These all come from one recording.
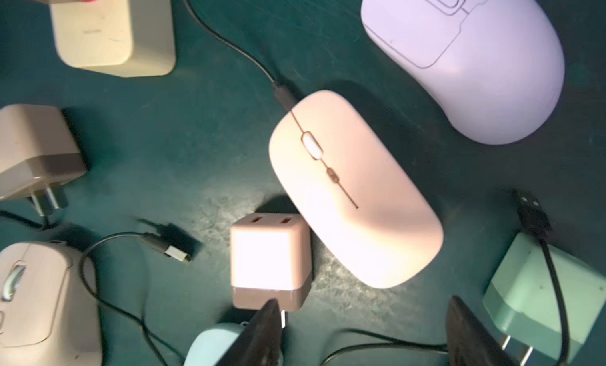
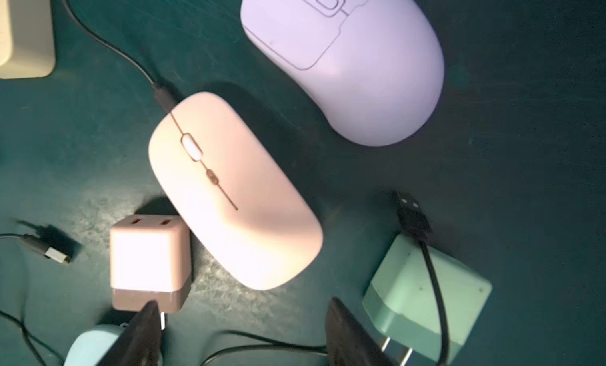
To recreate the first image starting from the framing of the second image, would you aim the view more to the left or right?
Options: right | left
left
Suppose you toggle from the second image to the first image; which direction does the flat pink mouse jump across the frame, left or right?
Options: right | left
right
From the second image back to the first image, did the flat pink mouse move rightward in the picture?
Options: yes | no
yes
